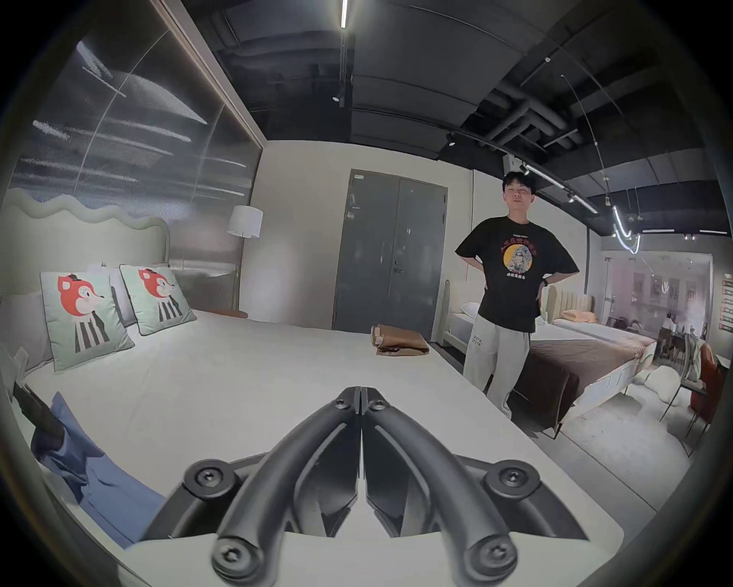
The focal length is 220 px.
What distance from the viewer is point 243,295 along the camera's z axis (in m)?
2.750

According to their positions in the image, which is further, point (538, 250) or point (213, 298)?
point (213, 298)

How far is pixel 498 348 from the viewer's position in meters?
1.046

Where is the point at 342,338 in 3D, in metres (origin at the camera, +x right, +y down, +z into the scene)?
(-0.137, 0.244, 1.204)

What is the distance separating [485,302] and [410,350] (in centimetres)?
50.4

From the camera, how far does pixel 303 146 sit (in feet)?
8.603

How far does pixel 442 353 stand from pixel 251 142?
3870mm

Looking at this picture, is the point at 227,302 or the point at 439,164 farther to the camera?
the point at 439,164

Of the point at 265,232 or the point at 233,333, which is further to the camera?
the point at 265,232

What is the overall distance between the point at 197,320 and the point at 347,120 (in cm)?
329.2

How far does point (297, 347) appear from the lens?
957 mm

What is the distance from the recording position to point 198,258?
1722 mm

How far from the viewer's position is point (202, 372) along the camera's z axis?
56.0cm

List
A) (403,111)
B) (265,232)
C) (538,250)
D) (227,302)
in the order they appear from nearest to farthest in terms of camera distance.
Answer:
(538,250) → (403,111) → (227,302) → (265,232)

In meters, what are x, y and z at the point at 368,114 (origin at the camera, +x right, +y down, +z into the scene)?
(0.029, -2.151, 2.015)

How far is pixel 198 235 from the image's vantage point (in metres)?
1.674

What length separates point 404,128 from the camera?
2.207m

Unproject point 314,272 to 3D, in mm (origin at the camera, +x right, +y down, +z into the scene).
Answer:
(-696, -294, 2836)

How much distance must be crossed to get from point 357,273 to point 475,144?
304.1 cm

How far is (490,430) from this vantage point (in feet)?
1.516

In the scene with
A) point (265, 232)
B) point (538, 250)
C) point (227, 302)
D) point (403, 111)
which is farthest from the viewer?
point (265, 232)

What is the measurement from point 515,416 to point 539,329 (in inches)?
55.19

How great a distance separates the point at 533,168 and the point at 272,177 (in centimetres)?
371.9
